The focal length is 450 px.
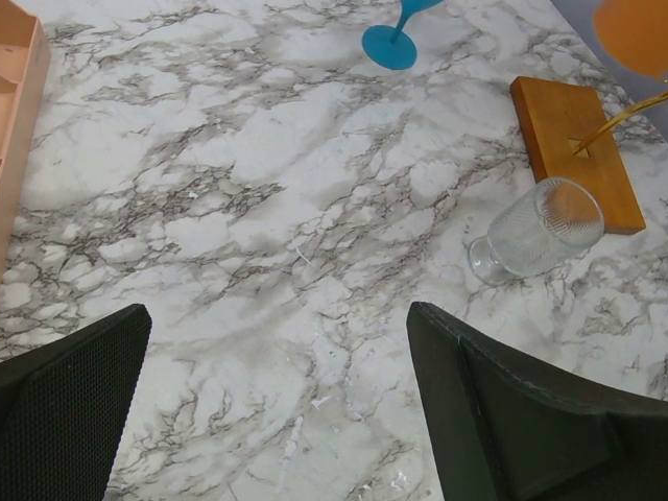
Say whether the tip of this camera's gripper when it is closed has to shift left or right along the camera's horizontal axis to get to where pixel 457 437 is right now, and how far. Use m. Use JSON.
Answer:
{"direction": "right", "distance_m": 0.048}

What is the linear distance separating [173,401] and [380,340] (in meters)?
0.189

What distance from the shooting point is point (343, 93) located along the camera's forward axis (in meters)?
0.534

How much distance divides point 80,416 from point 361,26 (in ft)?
1.966

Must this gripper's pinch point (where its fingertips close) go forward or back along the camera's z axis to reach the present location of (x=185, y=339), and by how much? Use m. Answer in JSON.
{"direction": "forward", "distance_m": 0.224}

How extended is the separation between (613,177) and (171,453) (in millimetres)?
574

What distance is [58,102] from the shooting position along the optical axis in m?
0.425

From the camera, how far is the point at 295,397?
37.9 centimetres

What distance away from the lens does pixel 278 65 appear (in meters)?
0.524

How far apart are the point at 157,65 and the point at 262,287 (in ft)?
0.900

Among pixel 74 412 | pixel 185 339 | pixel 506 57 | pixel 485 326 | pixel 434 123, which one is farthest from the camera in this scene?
pixel 506 57

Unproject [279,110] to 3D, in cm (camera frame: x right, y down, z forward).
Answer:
(-6.1, -15.5, 49.8)

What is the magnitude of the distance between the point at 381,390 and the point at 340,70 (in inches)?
14.68

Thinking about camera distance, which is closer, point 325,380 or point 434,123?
point 325,380

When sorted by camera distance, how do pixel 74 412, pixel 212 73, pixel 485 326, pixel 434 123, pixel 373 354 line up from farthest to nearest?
pixel 434 123
pixel 212 73
pixel 485 326
pixel 373 354
pixel 74 412

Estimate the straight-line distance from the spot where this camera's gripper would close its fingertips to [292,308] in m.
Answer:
0.265

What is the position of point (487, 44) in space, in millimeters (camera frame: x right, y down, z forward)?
(214, -288, 648)

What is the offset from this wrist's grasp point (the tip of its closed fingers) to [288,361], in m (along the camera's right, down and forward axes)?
(-0.021, 0.076, 0.242)

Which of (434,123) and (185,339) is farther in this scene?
(434,123)

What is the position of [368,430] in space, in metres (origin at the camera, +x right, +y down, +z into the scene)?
(0.029, 0.154, 0.386)

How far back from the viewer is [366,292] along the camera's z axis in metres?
0.438

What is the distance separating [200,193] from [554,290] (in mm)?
387

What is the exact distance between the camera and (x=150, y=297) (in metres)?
0.376

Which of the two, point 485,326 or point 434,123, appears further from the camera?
point 434,123

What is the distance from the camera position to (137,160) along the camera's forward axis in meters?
0.425

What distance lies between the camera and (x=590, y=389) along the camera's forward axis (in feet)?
0.268

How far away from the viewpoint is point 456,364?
0.108 metres
